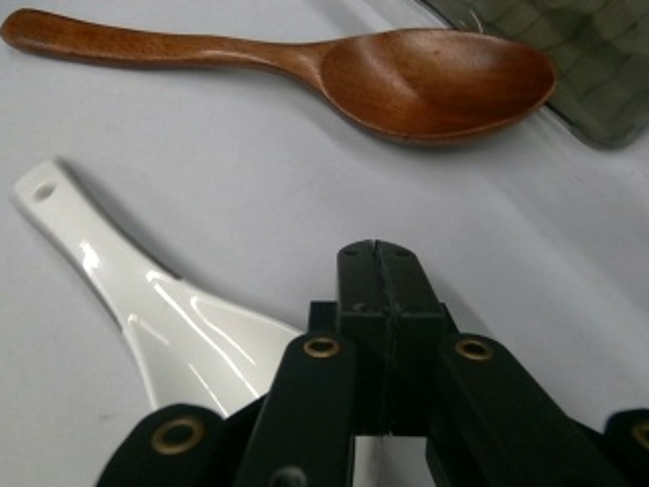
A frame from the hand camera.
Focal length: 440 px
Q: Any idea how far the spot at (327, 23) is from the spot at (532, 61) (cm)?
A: 7.1 cm
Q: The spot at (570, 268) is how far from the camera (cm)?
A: 11.6 cm
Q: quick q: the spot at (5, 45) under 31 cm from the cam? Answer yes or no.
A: yes
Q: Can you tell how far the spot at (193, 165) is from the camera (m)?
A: 0.136 m
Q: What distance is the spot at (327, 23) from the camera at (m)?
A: 0.154 m
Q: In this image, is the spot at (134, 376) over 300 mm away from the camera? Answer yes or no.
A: no
